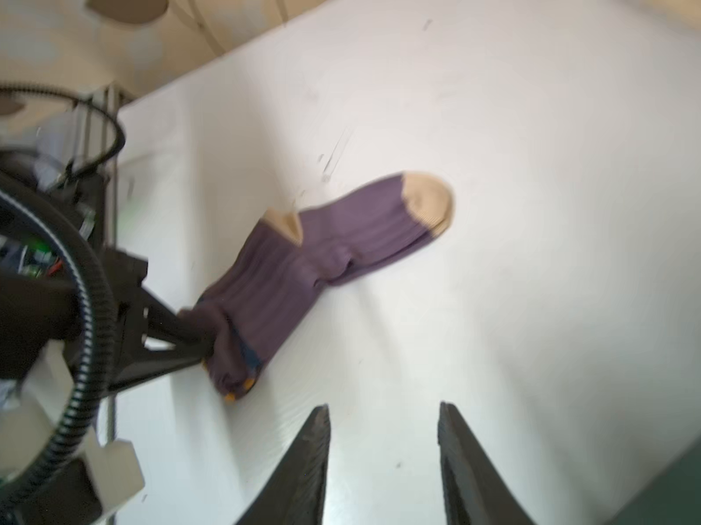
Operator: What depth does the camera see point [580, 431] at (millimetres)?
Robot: 186 mm
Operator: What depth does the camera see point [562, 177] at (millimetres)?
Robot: 260 mm
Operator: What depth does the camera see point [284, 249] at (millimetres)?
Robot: 300 mm
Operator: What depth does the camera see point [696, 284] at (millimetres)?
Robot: 196 mm
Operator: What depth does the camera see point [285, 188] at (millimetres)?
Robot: 353 mm
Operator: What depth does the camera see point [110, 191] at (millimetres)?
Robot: 441 mm
